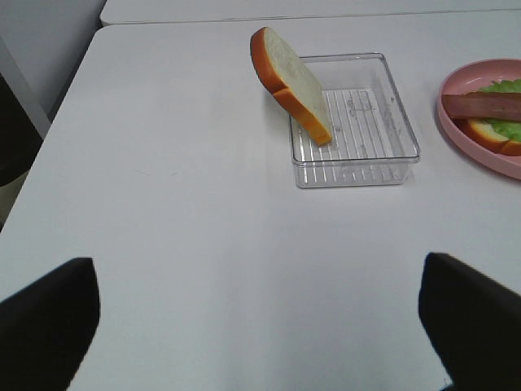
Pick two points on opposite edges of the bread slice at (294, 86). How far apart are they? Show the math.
True span ~ 14.1 cm
Edges: (252, 36), (330, 130)
Span in pixels = sqrt((330 - 252)**2 + (130 - 36)**2) = 122 px
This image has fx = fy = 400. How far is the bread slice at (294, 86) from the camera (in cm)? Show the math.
Distance from the camera = focal length * true span / span in pixels = 400 * 14.1 / 122 = 46.2 cm
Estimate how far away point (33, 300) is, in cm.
9.0
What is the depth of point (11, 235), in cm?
42.8
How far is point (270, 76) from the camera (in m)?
0.422
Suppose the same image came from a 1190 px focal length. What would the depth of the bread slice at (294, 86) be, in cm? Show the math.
Distance from the camera = focal length * true span / span in pixels = 1190 * 14.1 / 122 = 137.5 cm
